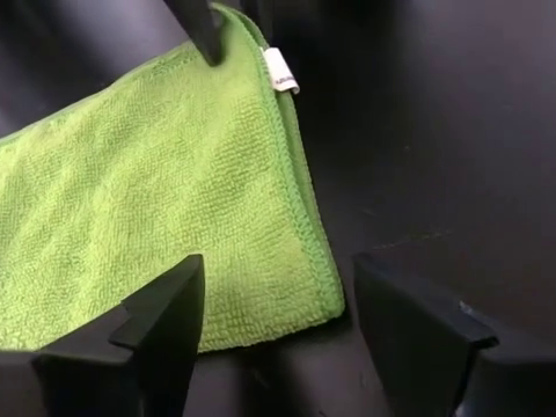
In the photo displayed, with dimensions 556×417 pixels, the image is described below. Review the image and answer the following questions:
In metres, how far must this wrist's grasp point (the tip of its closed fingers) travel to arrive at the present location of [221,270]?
0.02

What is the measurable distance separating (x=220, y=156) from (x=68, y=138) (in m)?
0.10

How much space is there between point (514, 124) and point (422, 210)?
38 millimetres

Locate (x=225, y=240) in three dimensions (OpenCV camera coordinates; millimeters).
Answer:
(-19, 11, 130)

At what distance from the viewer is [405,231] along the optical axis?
11.3 centimetres

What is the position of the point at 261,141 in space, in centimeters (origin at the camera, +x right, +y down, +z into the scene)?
(-0.7, -2.6, 14.4)

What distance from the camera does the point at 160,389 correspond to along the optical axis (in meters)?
0.06

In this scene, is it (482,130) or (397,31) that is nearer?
(482,130)

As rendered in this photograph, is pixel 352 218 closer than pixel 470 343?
No

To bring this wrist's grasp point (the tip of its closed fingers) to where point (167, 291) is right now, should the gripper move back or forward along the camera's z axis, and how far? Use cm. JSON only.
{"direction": "back", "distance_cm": 3.4}

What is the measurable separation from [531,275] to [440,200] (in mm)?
29

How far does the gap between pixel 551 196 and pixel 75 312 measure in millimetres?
161

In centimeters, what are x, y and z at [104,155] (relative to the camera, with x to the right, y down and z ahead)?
(-8.6, -2.6, 18.0)

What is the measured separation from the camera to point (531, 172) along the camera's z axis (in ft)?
0.36

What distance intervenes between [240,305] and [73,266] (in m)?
0.08

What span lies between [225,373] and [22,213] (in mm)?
144

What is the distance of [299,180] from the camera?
0.444ft

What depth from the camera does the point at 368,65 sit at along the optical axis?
15.2 cm

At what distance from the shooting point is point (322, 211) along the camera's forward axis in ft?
0.41

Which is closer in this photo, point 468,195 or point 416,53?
point 468,195

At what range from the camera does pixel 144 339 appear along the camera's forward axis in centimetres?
5.7

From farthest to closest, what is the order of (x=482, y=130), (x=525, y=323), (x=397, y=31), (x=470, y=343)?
(x=397, y=31) > (x=482, y=130) > (x=525, y=323) > (x=470, y=343)

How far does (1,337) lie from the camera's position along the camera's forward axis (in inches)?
5.74

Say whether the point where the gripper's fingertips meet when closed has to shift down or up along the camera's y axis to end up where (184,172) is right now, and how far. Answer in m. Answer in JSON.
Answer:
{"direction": "up", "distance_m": 0.035}

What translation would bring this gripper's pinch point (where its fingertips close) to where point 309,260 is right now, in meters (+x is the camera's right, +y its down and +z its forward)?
(0.009, -0.004, 0.007)

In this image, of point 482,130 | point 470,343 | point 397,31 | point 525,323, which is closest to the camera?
point 470,343

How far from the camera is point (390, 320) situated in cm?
8.6
